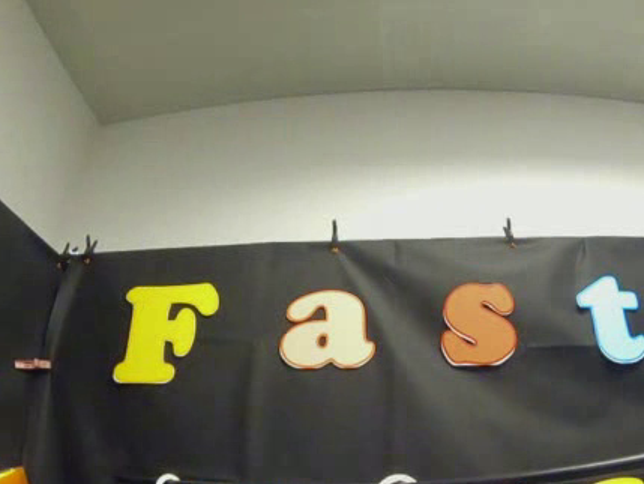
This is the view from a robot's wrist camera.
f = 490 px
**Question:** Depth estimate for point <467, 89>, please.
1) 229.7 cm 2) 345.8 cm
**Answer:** 1

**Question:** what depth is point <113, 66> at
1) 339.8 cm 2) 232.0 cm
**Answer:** 2

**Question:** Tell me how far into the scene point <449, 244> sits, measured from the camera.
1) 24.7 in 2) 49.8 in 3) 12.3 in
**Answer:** 2

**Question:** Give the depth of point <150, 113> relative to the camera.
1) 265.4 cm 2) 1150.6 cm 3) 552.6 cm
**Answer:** 1

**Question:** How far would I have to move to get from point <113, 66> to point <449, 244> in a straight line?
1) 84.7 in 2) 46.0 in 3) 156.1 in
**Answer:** 1

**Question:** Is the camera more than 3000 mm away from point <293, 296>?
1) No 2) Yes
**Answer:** 1

